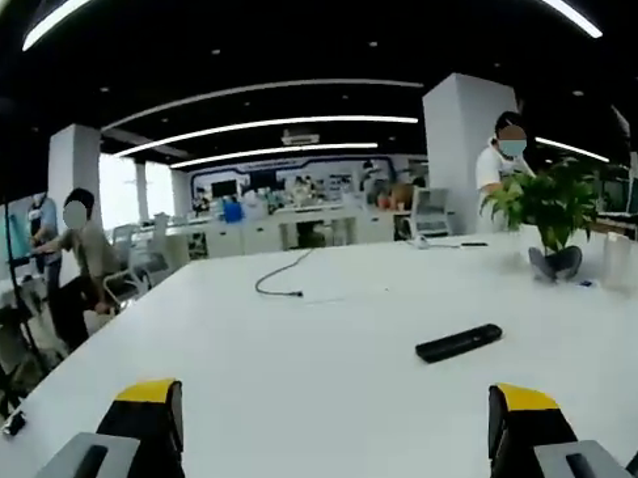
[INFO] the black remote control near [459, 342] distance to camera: 0.346 m.
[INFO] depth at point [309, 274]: 0.825 m.
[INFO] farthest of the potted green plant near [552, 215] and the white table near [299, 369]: The potted green plant.
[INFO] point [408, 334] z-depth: 0.417 m.
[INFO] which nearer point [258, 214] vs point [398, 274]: Point [398, 274].
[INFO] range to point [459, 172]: 2.841 m.
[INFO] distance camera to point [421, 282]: 0.656 m.
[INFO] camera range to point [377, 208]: 3.052 m.
